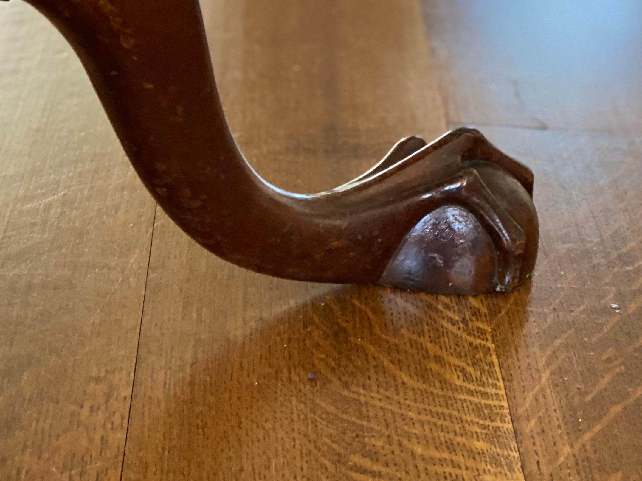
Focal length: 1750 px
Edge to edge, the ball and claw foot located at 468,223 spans 5.8 centimetres.
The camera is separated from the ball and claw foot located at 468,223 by 55.6 centimetres.
